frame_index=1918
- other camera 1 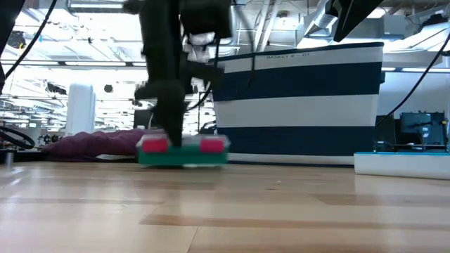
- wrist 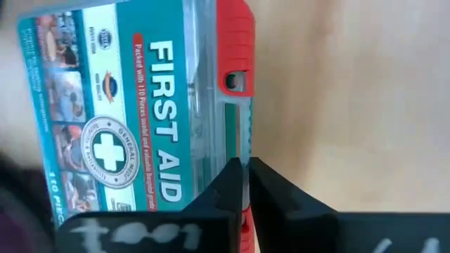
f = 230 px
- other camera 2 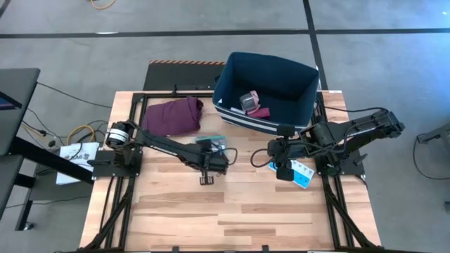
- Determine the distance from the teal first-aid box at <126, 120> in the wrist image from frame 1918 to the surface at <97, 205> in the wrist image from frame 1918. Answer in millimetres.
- 52 millimetres
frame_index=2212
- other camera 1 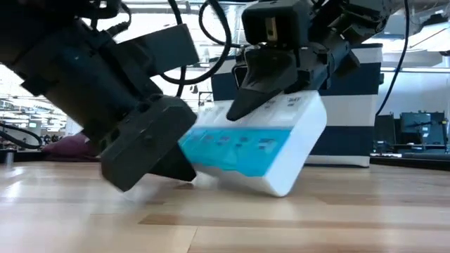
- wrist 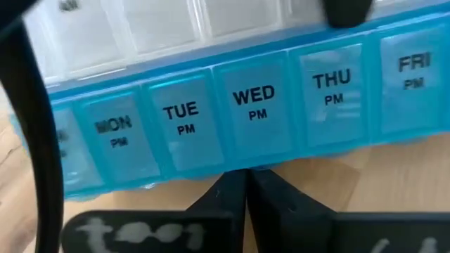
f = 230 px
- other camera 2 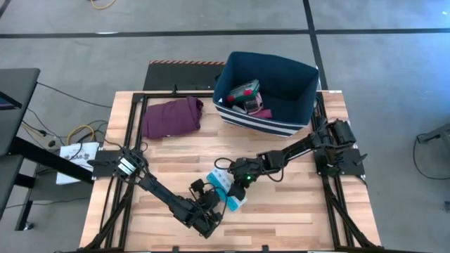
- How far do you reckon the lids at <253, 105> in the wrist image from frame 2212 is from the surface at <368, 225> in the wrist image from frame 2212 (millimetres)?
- 57 millimetres
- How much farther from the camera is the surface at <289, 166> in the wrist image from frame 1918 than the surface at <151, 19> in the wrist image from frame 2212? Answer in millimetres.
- 63 millimetres
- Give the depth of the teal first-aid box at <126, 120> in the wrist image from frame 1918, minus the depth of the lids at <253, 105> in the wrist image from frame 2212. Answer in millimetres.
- 20 millimetres
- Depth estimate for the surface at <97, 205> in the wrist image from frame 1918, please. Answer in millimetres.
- 120 millimetres
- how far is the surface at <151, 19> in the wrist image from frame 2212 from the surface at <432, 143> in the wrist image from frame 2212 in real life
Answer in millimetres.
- 142 millimetres
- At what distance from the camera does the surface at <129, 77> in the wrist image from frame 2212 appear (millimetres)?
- 86 millimetres
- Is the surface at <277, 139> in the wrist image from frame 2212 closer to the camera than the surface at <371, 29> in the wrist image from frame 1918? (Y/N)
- Y
